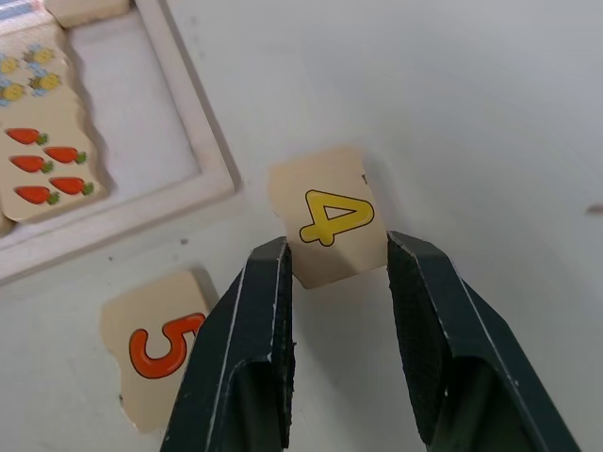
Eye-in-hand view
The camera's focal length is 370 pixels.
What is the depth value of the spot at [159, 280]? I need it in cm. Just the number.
10.6
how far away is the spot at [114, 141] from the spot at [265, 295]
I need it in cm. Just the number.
8.3
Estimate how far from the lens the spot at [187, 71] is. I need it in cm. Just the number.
13.0
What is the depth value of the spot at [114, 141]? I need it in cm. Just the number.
11.9
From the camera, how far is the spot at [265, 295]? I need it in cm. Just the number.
7.0
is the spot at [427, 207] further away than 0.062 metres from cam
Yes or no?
yes
